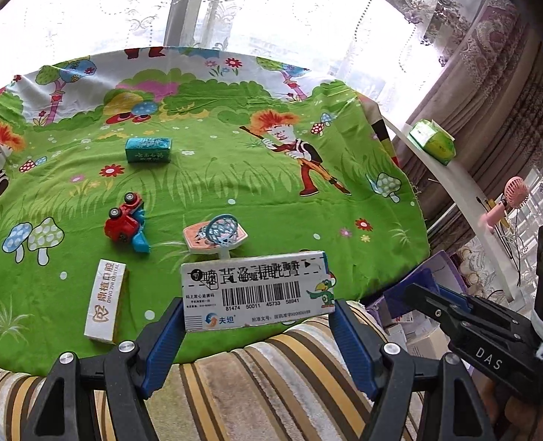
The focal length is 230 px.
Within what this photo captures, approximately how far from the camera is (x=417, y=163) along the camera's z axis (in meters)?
0.958

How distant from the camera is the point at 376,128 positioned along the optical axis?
0.444 metres

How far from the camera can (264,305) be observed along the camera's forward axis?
101 millimetres

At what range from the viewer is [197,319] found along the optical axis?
0.093m

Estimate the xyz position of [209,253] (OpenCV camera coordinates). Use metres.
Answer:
(-0.063, 0.033, 0.227)

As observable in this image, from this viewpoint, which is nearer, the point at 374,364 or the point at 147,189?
the point at 374,364

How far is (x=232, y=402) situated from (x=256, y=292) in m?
0.081

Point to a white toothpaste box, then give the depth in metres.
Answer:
(106, 301), 0.158 metres

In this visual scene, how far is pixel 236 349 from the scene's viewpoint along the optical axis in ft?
0.564

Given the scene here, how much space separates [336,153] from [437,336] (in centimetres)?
39.0

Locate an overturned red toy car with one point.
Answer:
(124,224)

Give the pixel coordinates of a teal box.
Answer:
(148,150)

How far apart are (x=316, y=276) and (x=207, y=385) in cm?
10.5

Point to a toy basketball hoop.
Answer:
[216,235]

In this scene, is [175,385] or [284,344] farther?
[284,344]

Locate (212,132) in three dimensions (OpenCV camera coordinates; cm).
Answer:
(-11.0, -17.0, 41.0)

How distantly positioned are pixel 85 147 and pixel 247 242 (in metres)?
0.337

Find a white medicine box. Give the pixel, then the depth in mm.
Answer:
[257, 293], 102 mm

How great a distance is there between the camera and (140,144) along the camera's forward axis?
0.282 metres

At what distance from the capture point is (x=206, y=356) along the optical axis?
6.88 inches

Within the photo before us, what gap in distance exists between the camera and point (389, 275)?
306mm

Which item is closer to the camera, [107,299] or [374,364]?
[374,364]
